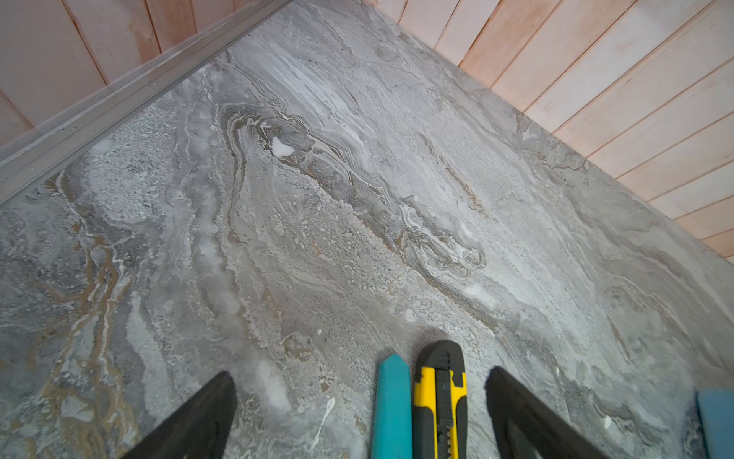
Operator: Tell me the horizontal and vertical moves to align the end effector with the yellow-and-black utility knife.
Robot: 5.8 cm to the right and 9.0 cm down
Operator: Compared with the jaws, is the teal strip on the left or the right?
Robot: right
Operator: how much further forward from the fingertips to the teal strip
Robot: 4.8 cm
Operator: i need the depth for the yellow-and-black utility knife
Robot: 18.3 cm
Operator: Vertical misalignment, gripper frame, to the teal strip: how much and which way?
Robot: 8.9 cm down
